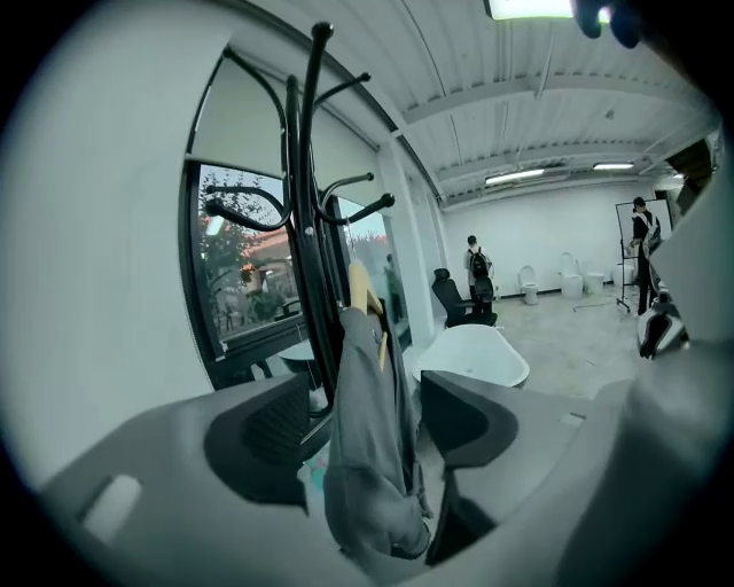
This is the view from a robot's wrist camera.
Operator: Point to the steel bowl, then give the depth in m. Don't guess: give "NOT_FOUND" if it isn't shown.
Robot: NOT_FOUND
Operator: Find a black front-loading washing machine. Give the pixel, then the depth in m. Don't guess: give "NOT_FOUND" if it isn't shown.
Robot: NOT_FOUND
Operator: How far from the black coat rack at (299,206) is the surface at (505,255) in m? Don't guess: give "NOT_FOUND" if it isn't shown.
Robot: ~4.42 m
